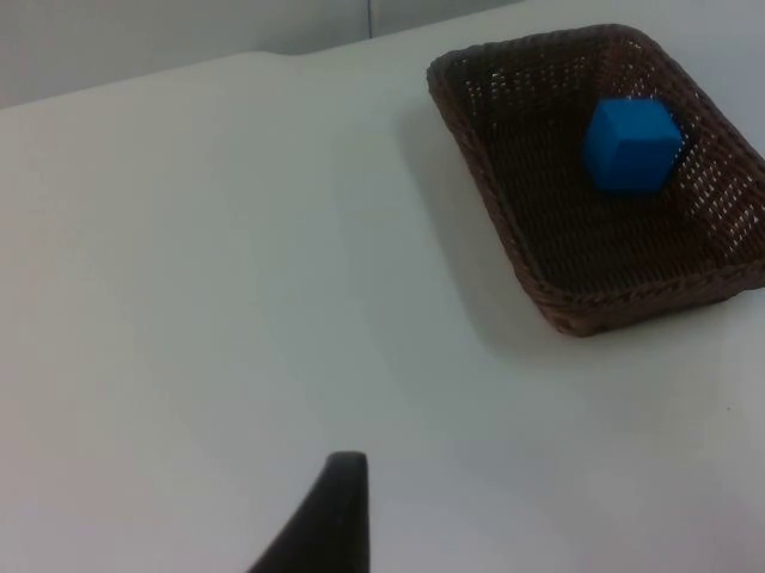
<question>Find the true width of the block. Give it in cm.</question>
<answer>Around 7.4 centimetres</answer>
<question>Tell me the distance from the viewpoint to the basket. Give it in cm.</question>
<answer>Around 49.9 centimetres</answer>
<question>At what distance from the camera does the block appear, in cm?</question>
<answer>Around 53.3 centimetres</answer>
